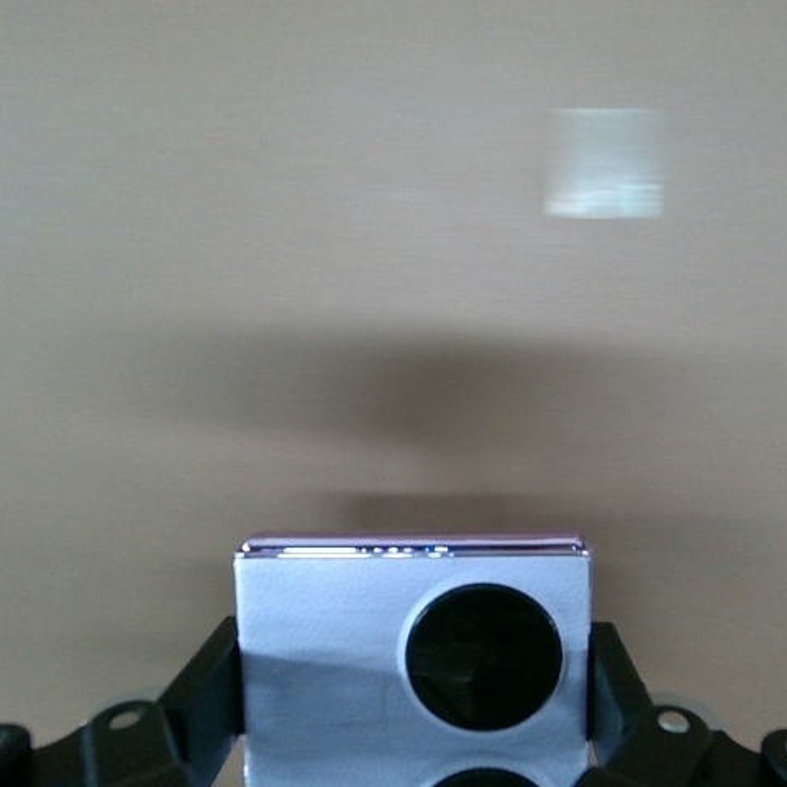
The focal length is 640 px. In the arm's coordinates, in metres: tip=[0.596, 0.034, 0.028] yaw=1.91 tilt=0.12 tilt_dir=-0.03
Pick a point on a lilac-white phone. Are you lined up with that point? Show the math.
Lilac-white phone: pixel (415, 633)
Spot straight below the gripper: (419, 641)
Gap right in the picture ≈ 0.004 m
Gap up in the picture ≈ 0.022 m
Picture right, in the arm's axes = (cos(yaw), sin(yaw)) = (cos(1.91), sin(1.91)) = (-0.333, 0.943)
Picture up, in the arm's axes = (-sin(yaw), cos(yaw)) = (-0.943, -0.333)
Move = gap right × picture right + gap up × picture up = 0.004 × (-0.333, 0.943) + 0.022 × (-0.943, -0.333) = (-0.022, -0.004) m
New position = tip + move = (0.596, 0.034) + (-0.022, -0.004) = (0.574, 0.030) m
Length of the move = √((-0.022)² + (-0.004)²) = 0.022 m
Lined up (within 0.02 m)? 0.022 ≥ 0.02, so no
